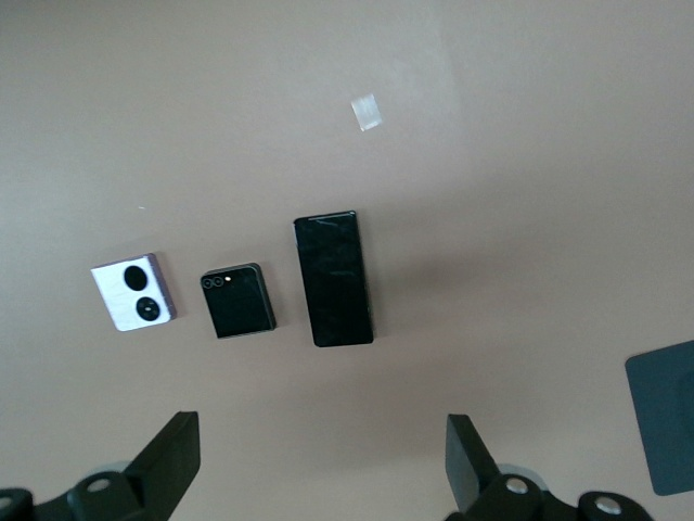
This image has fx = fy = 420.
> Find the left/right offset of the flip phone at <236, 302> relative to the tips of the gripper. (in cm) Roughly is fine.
12 left
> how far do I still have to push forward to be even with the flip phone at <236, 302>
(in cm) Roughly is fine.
33
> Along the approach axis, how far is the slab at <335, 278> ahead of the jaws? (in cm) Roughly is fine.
31
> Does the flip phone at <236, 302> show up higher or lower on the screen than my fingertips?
higher
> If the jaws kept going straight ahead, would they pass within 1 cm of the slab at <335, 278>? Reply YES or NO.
NO
